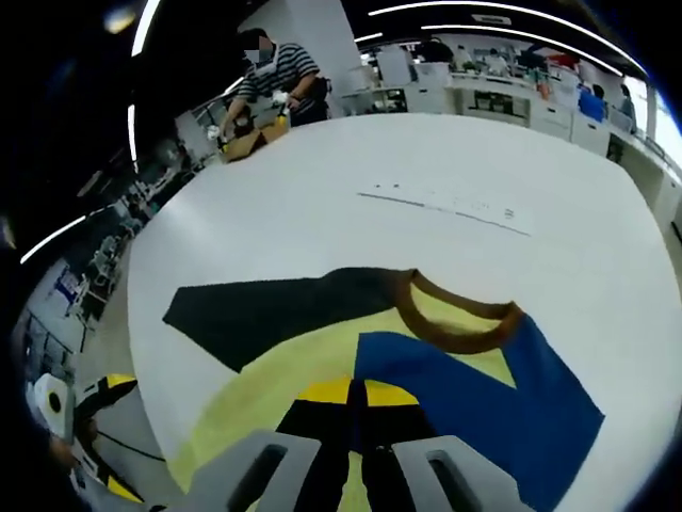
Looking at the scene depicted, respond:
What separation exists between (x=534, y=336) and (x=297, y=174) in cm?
59.6

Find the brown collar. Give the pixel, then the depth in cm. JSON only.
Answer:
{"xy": [458, 325], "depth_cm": 19.9}

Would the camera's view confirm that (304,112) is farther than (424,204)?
Yes

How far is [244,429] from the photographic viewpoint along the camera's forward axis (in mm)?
183

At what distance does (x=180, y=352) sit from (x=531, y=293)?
500mm

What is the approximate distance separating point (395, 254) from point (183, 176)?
4.708m

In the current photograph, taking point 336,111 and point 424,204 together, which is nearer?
point 424,204

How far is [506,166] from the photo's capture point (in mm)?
353

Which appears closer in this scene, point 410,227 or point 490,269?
point 490,269

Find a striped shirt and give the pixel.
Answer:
(279,69)

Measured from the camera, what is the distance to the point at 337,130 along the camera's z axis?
29.63 inches

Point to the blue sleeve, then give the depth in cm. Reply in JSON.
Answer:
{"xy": [490, 400], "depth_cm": 14.6}

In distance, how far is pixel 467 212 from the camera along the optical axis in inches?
11.68

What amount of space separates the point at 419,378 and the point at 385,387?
10.4 centimetres

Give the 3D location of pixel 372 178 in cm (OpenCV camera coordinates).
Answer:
(3.9, -19.2, 42.1)

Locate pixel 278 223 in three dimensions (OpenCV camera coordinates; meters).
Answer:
(-0.142, -0.098, 0.409)

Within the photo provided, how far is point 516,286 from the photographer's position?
20.8 cm

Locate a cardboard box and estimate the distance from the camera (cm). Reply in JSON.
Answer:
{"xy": [250, 139], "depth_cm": 90.5}

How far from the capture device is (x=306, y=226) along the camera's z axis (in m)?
0.374

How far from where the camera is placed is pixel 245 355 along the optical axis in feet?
0.806

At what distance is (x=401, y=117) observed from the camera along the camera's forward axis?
693 millimetres
